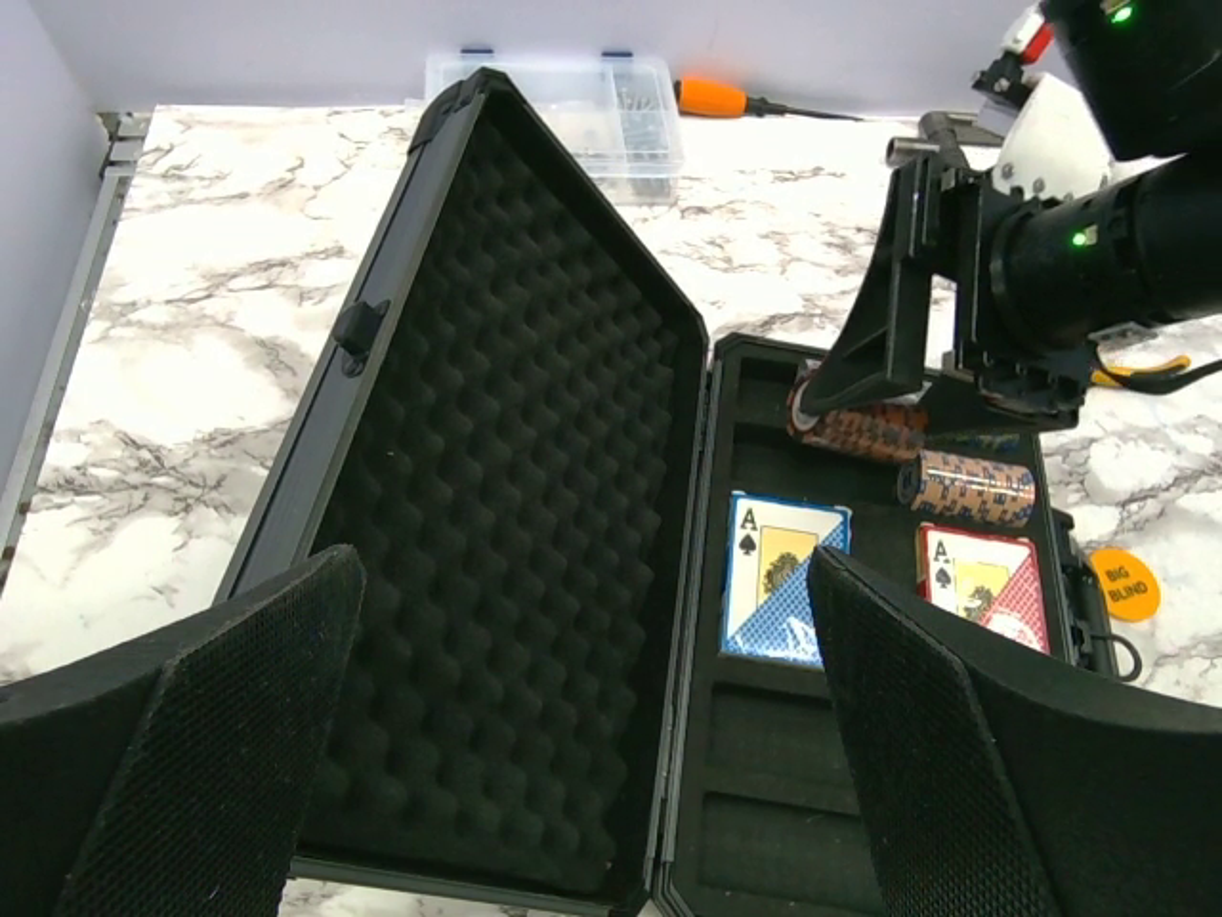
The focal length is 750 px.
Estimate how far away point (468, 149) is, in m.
0.340
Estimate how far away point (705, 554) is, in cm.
40.1
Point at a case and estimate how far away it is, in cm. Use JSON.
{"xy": [524, 438], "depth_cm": 34.8}
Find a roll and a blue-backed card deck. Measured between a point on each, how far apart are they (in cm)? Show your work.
Roll: pixel (948, 486), depth ≈ 42.0 cm
Blue-backed card deck: pixel (774, 533), depth ≈ 40.4 cm
Gap in the image plane ≈ 10.5 cm
Depth gap = 42.0 - 40.4 = 1.6 cm
Straight-line distance = √(gap in the image plane² + depth gap²) = √(10.5² + 1.6²) = 10.6 cm
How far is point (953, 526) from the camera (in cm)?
42.3
